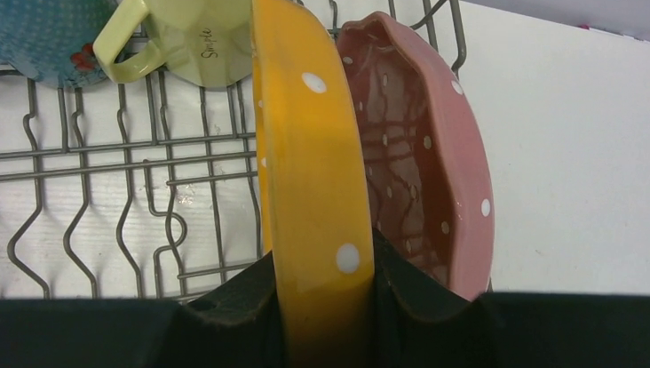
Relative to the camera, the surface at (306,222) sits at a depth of 89 millimetres.
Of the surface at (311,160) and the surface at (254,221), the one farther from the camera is the surface at (254,221).
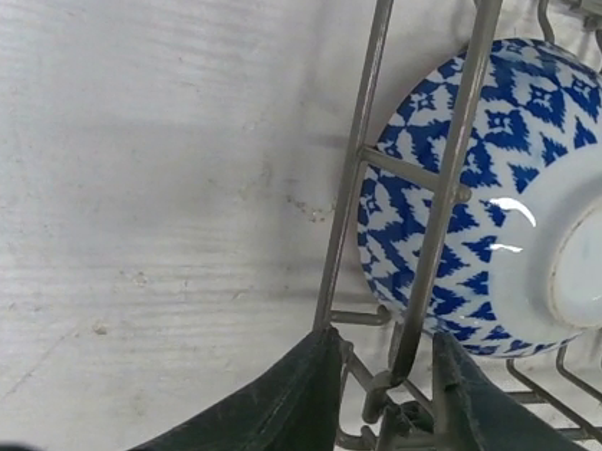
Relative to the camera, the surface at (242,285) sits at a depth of 229 millimetres.
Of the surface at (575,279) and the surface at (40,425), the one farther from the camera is the surface at (40,425).
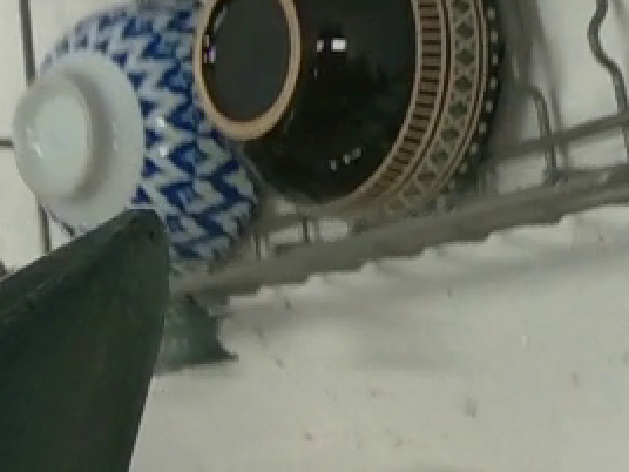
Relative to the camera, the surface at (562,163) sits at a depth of 320 millimetres.
